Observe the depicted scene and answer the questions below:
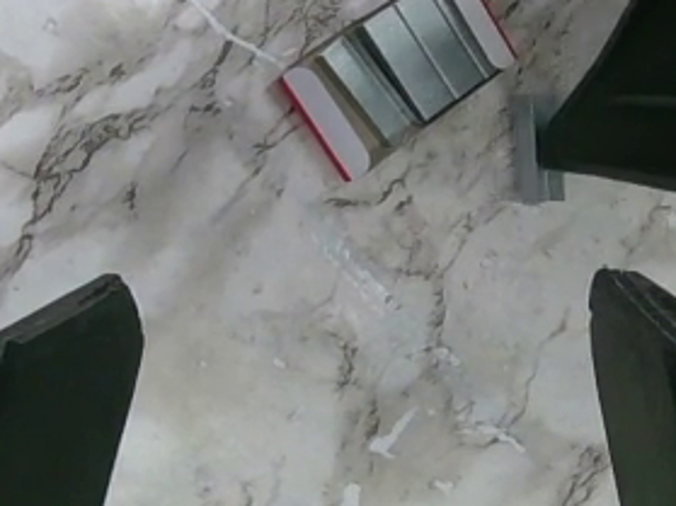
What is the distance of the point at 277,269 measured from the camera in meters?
0.294

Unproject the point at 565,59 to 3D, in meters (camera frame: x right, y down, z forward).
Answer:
(0.079, -0.067, 0.321)

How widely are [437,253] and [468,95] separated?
5.3cm

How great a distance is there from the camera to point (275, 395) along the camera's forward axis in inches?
11.65

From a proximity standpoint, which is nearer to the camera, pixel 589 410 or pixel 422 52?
pixel 422 52

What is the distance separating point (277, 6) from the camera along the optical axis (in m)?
0.288

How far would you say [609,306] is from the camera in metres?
0.141

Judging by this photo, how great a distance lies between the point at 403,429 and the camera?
310 mm

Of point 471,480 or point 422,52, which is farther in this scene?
point 471,480

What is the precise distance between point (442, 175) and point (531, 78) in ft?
0.155

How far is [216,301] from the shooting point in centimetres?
28.9

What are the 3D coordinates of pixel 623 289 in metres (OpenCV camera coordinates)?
(0.041, 0.005, 0.133)

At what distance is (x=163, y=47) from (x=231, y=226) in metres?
0.056

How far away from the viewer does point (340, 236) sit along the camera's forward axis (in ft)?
0.981

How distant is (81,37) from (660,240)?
0.683ft

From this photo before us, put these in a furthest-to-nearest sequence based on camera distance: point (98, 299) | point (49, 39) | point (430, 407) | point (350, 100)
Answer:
1. point (430, 407)
2. point (350, 100)
3. point (49, 39)
4. point (98, 299)

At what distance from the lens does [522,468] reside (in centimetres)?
32.4

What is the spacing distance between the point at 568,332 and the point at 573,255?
2.7cm

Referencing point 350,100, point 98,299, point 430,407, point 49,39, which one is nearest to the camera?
point 98,299

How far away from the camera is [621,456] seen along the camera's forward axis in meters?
0.134

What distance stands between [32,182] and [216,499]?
0.107 m

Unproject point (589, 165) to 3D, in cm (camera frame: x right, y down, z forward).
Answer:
(7.8, -2.7, 28.8)

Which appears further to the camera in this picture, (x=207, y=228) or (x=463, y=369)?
(x=463, y=369)
